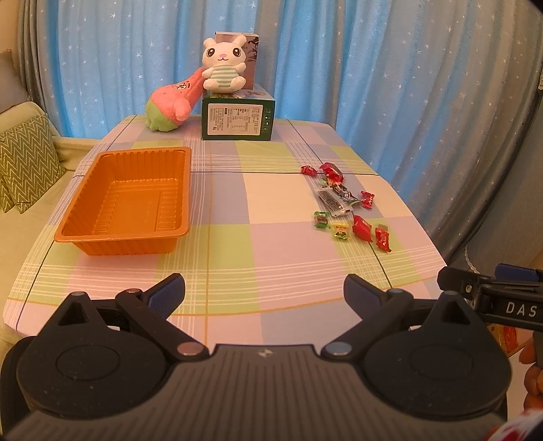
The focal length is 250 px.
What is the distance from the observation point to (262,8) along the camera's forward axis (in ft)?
2.22

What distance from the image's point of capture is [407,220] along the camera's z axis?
1.709 ft

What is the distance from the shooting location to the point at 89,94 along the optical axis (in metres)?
1.00

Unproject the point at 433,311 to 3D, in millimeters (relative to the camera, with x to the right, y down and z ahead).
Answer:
(58, 33, 68)

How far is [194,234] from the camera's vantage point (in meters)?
0.42

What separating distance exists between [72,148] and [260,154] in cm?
108.3

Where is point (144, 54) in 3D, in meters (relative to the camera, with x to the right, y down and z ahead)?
(-0.518, -0.688, 0.839)

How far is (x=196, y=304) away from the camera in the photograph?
0.32 m

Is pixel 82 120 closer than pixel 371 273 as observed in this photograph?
No

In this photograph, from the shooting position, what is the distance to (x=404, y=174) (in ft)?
3.71

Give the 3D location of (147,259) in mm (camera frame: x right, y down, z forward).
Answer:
(-182, 69, 360)

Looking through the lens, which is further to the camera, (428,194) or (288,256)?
(428,194)

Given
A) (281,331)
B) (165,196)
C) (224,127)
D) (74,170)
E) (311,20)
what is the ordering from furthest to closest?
1. (74,170)
2. (311,20)
3. (224,127)
4. (165,196)
5. (281,331)

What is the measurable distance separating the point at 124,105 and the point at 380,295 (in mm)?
1327

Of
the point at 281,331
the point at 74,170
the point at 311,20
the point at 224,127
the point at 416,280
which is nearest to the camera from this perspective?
the point at 281,331

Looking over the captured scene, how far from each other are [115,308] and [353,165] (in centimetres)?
71.0

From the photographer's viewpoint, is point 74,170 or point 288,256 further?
point 74,170

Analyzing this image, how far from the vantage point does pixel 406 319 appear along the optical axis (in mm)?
77

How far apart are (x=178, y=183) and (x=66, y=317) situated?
48.4 cm

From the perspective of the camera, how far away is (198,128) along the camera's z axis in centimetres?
75.9

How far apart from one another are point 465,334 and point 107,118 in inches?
58.75

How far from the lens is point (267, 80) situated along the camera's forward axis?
2.822ft

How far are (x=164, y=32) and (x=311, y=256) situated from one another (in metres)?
1.01
